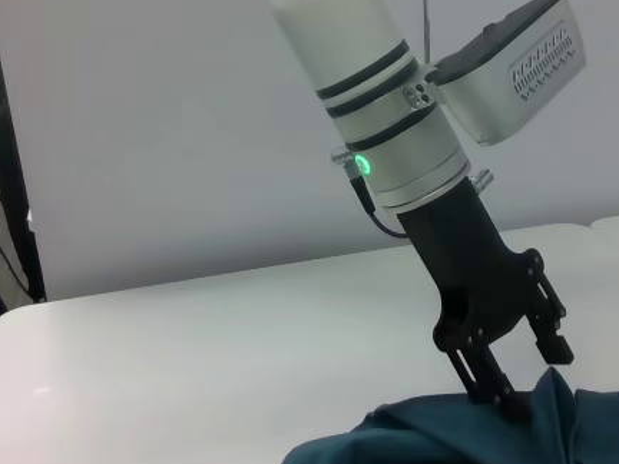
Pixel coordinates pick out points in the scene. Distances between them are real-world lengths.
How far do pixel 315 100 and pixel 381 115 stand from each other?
0.34 m

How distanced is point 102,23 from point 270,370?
0.33 meters

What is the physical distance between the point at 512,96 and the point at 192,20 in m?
0.38

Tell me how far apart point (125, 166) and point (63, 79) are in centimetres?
9.4

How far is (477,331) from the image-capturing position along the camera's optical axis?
0.51 m

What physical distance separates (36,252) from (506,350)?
482 mm

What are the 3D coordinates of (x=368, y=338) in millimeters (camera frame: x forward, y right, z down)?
(687, 47, 84)

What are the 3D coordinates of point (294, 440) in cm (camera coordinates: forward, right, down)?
(57.2, -1.0, 13.6)

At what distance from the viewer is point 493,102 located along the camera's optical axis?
1.466ft

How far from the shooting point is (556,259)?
79.3 centimetres

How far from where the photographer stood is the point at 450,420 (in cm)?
54.7

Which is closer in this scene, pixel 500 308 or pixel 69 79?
pixel 500 308

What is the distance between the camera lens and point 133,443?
58.8 cm

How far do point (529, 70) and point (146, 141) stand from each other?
0.42 meters

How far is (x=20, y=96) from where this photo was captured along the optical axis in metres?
0.75

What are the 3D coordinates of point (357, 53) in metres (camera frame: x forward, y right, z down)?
(0.449, 0.025, -0.093)

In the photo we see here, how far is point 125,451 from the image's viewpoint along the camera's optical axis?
0.58m

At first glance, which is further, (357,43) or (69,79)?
(69,79)

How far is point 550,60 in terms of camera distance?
462mm

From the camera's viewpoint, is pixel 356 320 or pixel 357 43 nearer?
pixel 357 43

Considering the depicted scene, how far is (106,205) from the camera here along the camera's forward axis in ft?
2.63
